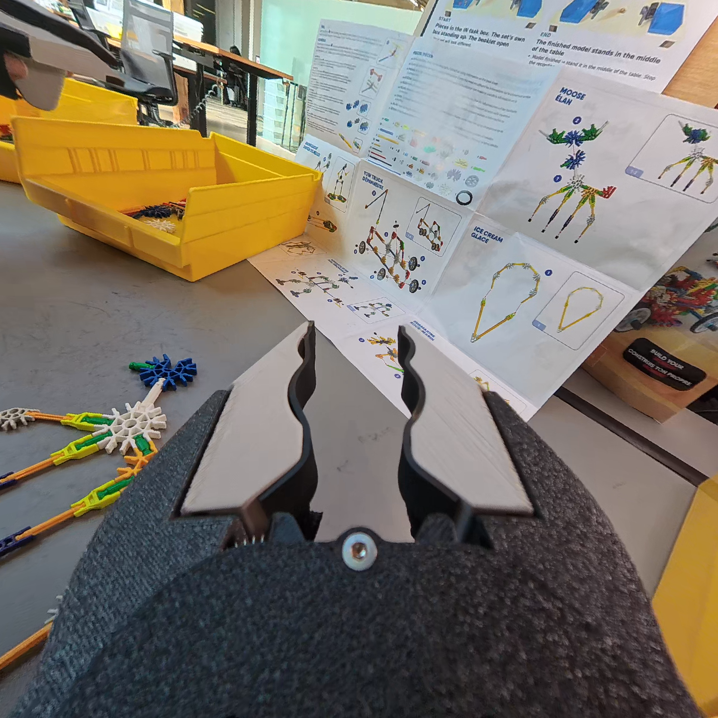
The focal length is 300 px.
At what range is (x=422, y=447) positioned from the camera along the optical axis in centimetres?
7.6

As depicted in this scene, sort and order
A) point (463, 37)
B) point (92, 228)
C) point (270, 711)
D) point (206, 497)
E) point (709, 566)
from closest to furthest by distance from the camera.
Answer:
point (270, 711) < point (206, 497) < point (709, 566) < point (92, 228) < point (463, 37)

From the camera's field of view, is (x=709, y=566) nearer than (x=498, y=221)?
Yes

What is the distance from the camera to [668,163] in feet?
0.872

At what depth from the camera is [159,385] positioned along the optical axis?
0.730 feet

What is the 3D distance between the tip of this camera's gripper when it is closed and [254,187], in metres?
0.302

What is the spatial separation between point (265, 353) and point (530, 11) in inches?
18.27

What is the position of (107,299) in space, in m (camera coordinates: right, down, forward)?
(-0.239, -0.057, 0.285)

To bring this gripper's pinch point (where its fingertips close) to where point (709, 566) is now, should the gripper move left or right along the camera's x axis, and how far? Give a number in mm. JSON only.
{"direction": "right", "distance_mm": 201}

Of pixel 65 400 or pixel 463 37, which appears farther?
pixel 463 37

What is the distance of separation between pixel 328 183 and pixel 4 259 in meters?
0.395

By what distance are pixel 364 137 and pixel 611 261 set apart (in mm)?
341

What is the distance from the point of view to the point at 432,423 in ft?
0.271

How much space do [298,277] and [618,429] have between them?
427mm

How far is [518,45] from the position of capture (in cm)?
33.3

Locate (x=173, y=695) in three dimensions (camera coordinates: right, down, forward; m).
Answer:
(-0.023, 0.042, 0.038)

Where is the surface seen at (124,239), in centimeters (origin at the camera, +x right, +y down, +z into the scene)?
(-24.5, -12.5, 31.4)

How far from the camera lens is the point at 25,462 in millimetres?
169

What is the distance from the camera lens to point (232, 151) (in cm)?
51.5

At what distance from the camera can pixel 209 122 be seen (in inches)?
176.33

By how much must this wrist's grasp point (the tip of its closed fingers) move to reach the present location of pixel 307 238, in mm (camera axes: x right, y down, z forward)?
(-90, -197, 376)

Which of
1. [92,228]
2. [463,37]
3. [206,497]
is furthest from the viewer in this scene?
[463,37]

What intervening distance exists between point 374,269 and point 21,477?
414mm

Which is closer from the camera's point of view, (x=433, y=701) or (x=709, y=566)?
(x=433, y=701)

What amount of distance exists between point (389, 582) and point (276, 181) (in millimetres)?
443

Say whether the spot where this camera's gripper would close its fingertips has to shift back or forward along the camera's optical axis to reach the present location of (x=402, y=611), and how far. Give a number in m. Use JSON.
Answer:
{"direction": "back", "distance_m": 0.108}

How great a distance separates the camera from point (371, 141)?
1.346 ft
